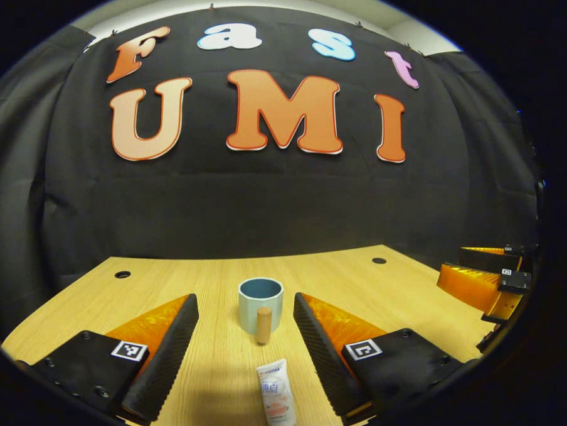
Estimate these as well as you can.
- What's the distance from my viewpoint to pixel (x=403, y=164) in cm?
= 69.5
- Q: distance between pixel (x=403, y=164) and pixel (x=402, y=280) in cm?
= 51.7
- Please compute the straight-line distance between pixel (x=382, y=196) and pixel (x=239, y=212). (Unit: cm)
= 52.3
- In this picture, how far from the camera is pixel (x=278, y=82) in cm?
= 52.0
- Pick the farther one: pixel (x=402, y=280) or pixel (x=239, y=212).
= pixel (x=239, y=212)
